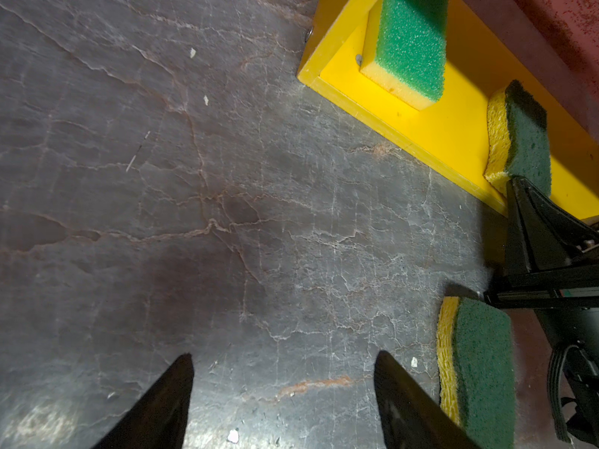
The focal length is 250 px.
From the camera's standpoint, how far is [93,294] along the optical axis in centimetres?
11.5

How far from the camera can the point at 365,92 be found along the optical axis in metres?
0.20

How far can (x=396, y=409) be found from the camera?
81 mm

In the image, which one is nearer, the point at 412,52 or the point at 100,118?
the point at 100,118

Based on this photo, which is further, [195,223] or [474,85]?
[474,85]

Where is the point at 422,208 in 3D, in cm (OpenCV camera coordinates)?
(11.0, -1.3, 23.4)

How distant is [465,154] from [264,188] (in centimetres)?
20.8

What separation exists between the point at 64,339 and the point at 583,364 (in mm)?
336

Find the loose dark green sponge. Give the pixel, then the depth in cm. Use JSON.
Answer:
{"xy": [483, 369], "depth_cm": 20.6}

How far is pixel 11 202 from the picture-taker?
10.5 cm

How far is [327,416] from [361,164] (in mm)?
169

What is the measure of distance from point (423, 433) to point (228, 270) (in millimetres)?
112

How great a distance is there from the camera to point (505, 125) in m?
0.26

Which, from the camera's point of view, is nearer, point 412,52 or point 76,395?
point 76,395

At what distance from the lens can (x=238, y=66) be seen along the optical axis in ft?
0.55

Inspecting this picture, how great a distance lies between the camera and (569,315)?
208 mm

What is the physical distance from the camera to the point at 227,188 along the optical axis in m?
0.15

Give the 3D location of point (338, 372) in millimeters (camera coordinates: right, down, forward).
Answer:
(26, 93, 173)
